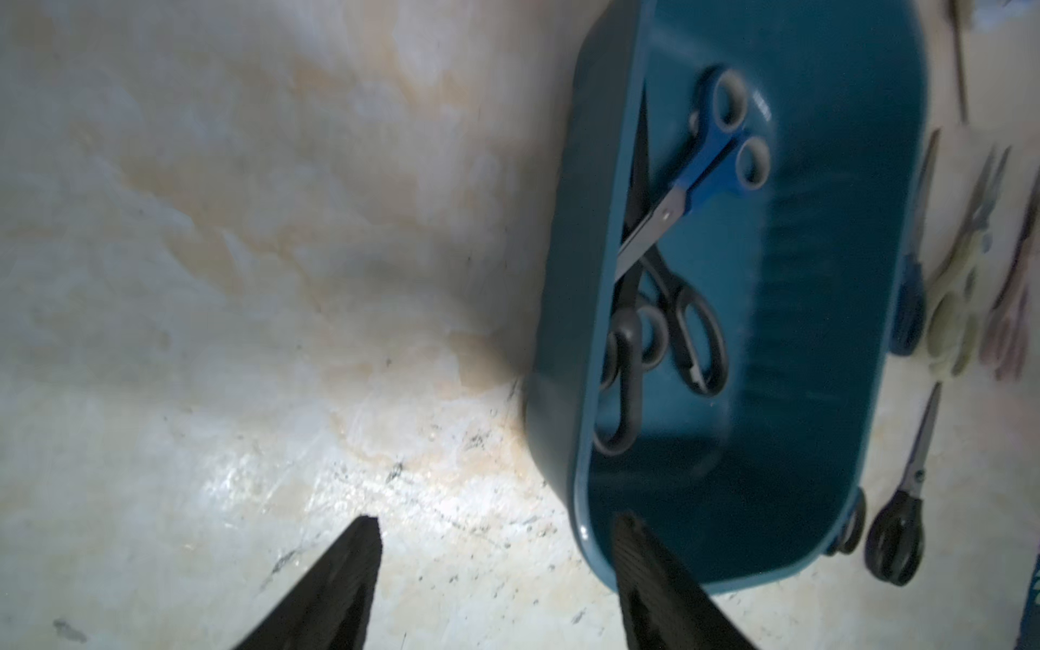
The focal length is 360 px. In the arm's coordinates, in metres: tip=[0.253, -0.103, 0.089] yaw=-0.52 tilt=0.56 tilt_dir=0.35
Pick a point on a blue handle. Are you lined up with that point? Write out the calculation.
Blue handle: pixel (908, 328)
Spot straight below the gripper: (442, 436)
Gap right in the picture ~ 0.362 m
Gap up in the picture ~ 0.039 m
Picture right, in the arm's axes = (cos(yaw), sin(yaw)) = (cos(-0.52), sin(-0.52)) = (0.868, -0.497)
Picture up, in the arm's axes = (-sin(yaw), cos(yaw)) = (0.497, 0.868)
Move = gap right * picture right + gap up * picture up = 0.362 * (0.868, -0.497) + 0.039 * (0.497, 0.868) = (0.334, -0.146) m
New position = tip + move = (0.253, -0.103) + (0.334, -0.146) = (0.587, -0.249) m
Distance to move = sqrt(0.334**2 + (-0.146)**2) = 0.365 m
Lined up (within 0.02 m)? 0.365 >= 0.02, so no
